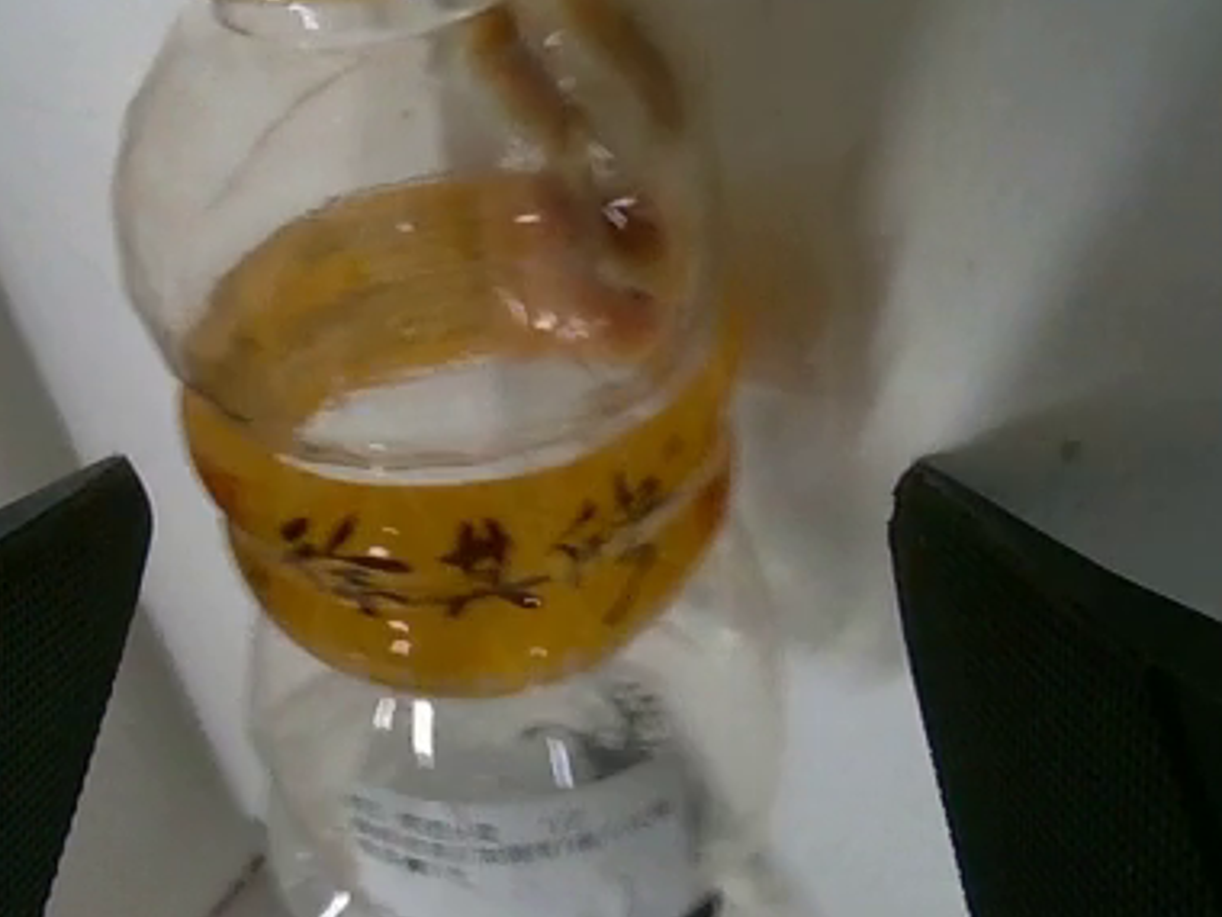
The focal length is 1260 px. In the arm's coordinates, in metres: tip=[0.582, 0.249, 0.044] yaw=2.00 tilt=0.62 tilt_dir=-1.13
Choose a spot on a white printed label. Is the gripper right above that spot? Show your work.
White printed label: at (564, 876)
Going straight down, the gripper lands at: (523, 497)
Error right in the picture ≈ 0.028 m
Error up in the picture ≈ -0.012 m
Picture right, in the arm's axes = (cos(yaw), sin(yaw)) = (cos(2.00), sin(2.00)) = (-0.416, 0.909)
Picture up, in the arm's axes = (-sin(yaw), cos(yaw)) = (-0.909, -0.416)
Move = error right × picture right + error up × picture up = 0.028 × (-0.416, 0.909) + (-0.012) × (-0.909, -0.416) = (-0.001, 0.030) m
Target = tip + move = (0.582, 0.249) + (-0.001, 0.030) = (0.581, 0.279) m
Distance to move = √((-0.001)² + 0.030²) = 0.030 m
Lined up (within 0.02 m)? 0.030 ≥ 0.02, so no
